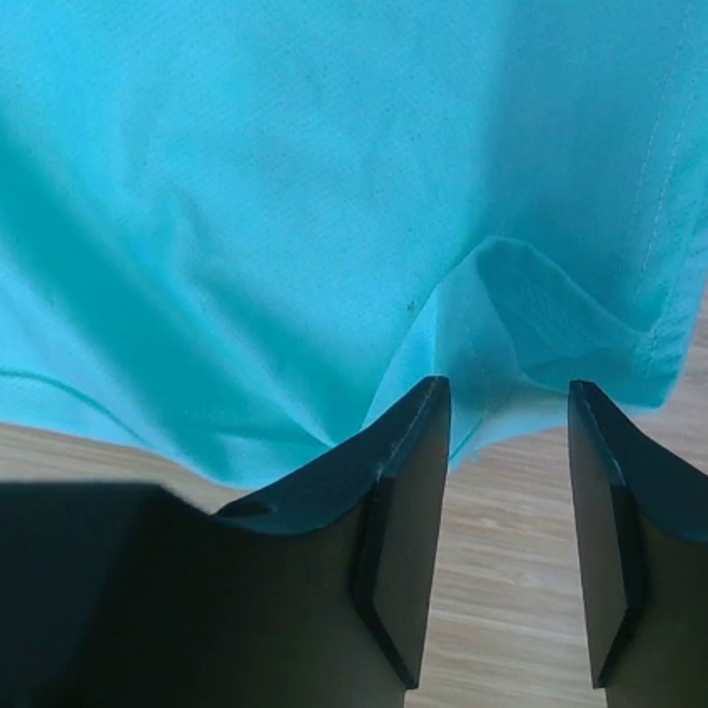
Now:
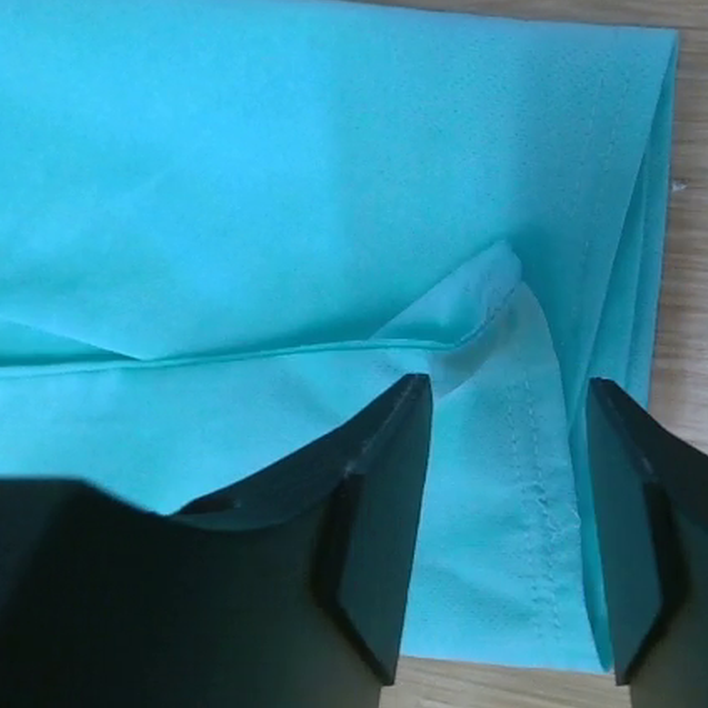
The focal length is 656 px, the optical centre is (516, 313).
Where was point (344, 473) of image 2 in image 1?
on the gripper
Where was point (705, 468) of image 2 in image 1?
on the gripper
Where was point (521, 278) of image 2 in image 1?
moved
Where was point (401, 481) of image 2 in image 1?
on the gripper
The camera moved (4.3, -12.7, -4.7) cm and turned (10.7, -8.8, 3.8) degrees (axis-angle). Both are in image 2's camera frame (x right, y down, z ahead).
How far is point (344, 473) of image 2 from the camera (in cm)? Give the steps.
Same point in image 1: it moves with the camera, so can't triangulate
Estimated depth: about 8.8 cm
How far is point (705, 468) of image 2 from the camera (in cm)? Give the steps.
Same point in image 1: it moves with the camera, so can't triangulate
Estimated depth: about 9.2 cm
